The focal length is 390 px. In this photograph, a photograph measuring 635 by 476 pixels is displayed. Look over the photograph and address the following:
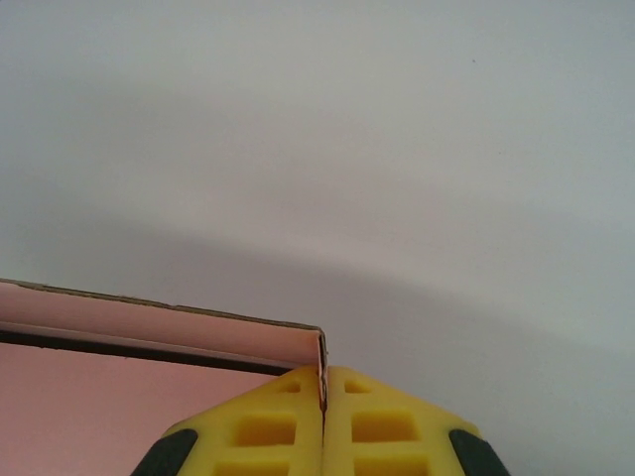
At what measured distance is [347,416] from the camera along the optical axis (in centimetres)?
6.9

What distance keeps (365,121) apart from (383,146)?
0.030 metres

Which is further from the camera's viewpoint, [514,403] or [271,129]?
[271,129]

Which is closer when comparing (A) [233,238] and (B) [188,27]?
(A) [233,238]

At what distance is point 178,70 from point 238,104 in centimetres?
8.6

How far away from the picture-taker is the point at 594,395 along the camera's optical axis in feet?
0.603

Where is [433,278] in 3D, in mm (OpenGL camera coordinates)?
(66, -24, -225)

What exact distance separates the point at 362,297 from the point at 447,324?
0.159 ft

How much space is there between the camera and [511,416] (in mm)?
182

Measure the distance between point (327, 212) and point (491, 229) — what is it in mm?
103

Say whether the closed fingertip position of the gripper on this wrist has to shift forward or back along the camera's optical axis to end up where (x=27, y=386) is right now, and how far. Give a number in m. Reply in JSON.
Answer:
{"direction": "forward", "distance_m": 0.035}

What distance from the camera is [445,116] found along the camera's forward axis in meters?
0.298

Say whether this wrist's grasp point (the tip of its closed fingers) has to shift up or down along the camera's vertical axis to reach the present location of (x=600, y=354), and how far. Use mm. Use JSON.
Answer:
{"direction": "down", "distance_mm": 24}

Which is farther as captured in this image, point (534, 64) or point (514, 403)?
point (534, 64)

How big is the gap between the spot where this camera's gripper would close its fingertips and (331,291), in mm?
133

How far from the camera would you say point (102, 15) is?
1.434ft

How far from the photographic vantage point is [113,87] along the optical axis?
1.176 feet

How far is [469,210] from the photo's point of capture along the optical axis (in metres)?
0.248

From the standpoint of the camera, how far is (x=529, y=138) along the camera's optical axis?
0.278 m

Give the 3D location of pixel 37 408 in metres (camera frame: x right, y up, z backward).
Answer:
(-0.094, -0.057, -0.128)

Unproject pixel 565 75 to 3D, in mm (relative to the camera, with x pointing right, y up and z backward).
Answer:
(199, 131, -311)

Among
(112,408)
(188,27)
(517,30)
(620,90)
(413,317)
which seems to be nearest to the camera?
(112,408)

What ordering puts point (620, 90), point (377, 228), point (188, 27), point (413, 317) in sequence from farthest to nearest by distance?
point (188, 27), point (620, 90), point (377, 228), point (413, 317)

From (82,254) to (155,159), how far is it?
9.0 cm

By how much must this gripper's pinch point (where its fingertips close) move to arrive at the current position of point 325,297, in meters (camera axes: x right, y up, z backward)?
(0.003, 0.001, -0.131)

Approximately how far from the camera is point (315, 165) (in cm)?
28.2

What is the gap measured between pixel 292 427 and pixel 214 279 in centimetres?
17.9
